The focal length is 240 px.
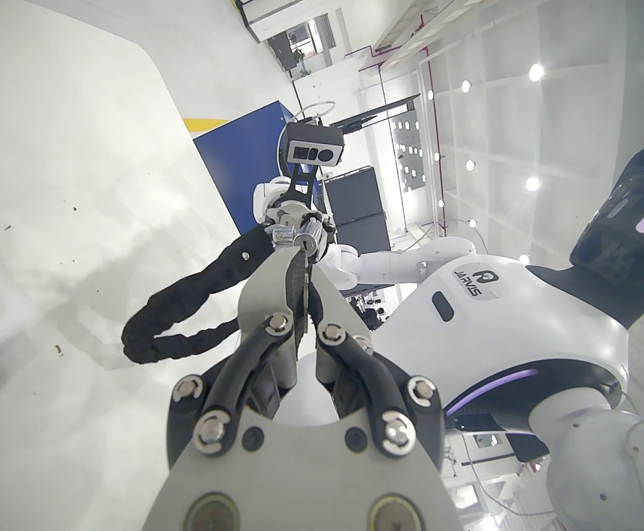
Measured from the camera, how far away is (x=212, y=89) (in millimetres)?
2163

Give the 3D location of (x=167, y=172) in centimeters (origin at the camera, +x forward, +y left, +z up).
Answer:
(46.1, 27.6, 19.0)

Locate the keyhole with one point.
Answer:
[304,245]

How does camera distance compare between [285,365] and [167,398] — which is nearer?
[285,365]

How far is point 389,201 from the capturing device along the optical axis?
6.432m

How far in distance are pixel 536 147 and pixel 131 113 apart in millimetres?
5660

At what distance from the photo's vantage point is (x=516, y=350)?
0.961 ft

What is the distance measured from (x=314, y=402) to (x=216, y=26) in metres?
4.007

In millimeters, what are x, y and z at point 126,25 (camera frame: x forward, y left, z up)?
(1222, 1049, 1406)

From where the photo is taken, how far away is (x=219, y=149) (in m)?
0.791

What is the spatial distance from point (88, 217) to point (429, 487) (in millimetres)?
398

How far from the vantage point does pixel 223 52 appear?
268.1 centimetres

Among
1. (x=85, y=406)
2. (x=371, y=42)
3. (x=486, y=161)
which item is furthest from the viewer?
(x=371, y=42)

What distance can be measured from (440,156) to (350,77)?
9.981ft

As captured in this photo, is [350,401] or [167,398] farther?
[167,398]

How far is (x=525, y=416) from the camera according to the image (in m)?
0.296

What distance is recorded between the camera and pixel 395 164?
6.087 meters

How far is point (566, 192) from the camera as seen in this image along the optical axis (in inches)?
139.44
